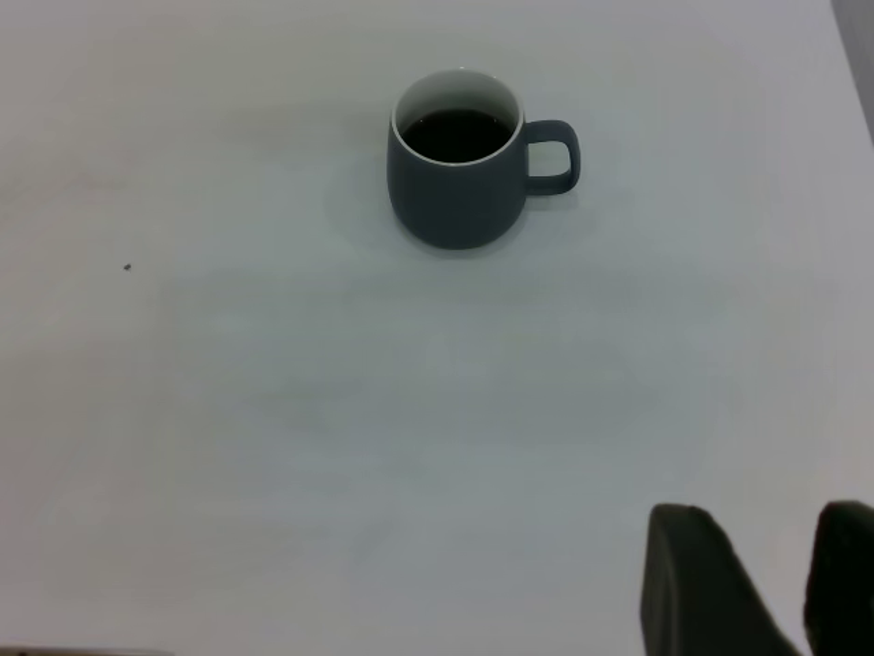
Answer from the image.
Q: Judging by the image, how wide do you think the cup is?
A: 0.101 meters
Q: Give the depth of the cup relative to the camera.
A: 0.519 meters
